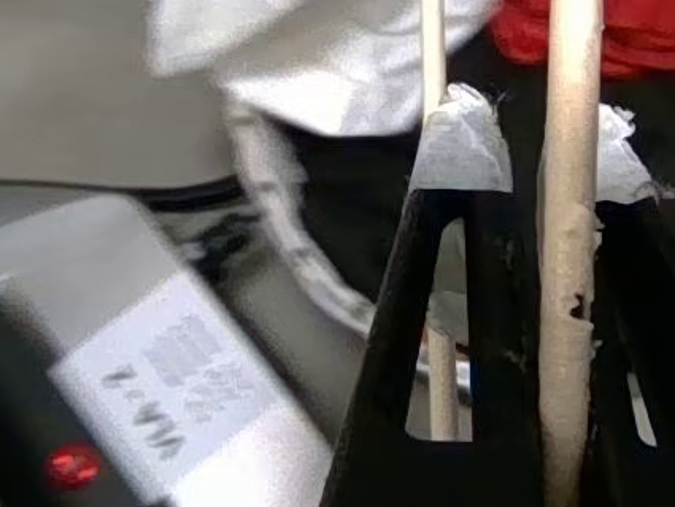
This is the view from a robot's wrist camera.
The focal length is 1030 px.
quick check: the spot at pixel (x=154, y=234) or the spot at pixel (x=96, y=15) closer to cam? spot at pixel (x=154, y=234)
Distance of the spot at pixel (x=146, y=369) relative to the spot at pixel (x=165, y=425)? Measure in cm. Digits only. 3.5
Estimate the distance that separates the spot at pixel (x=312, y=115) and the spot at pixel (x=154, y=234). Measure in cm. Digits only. 17.2
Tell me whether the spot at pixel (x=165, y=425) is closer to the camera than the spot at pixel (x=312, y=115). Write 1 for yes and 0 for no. 0
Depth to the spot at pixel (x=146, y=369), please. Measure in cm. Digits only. 62.8
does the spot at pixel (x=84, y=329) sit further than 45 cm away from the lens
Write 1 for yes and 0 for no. 1
